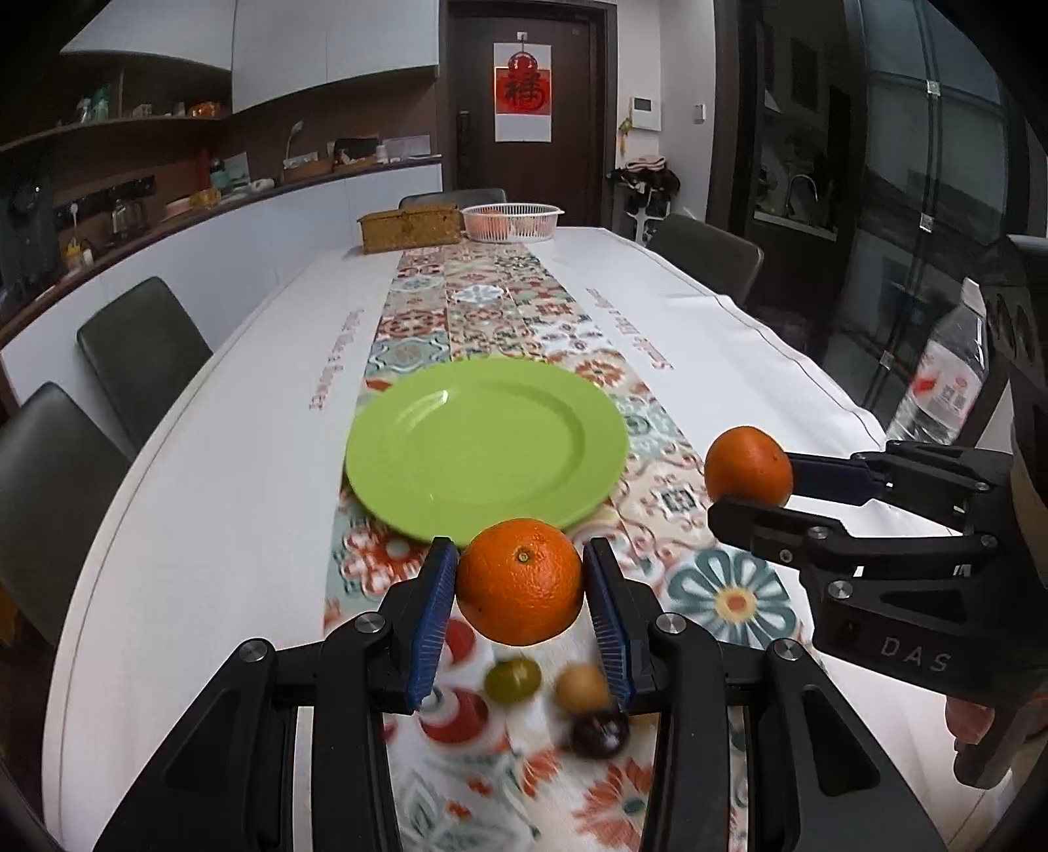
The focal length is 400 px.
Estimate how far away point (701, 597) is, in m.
0.217
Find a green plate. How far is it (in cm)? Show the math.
Pixel: (464, 447)
Edges: (347, 473), (623, 424)
Span in pixels = sqrt((623 - 347)^2 + (473 - 424)^2) = 280 px
True span: about 21.4 cm
Depth = focal length * true span / span in pixels = 400 * 21.4 / 280 = 30.6 cm
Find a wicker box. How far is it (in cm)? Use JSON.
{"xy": [431, 223], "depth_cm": 87.4}
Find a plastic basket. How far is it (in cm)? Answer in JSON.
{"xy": [489, 223], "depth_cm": 88.3}
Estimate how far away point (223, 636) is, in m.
0.186
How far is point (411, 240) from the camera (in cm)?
89.0
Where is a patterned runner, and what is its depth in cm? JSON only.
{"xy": [485, 776], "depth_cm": 14.4}
